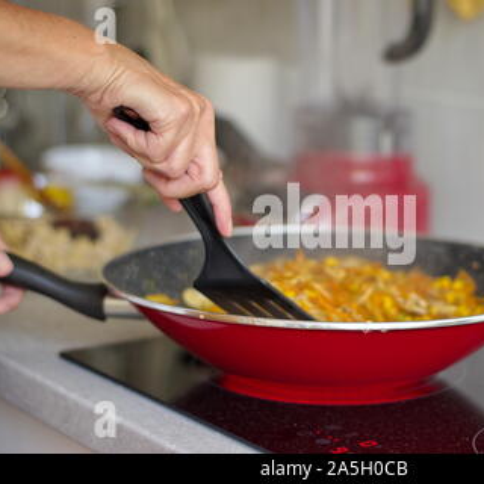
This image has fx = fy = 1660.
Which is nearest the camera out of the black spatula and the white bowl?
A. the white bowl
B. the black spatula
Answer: B. the black spatula
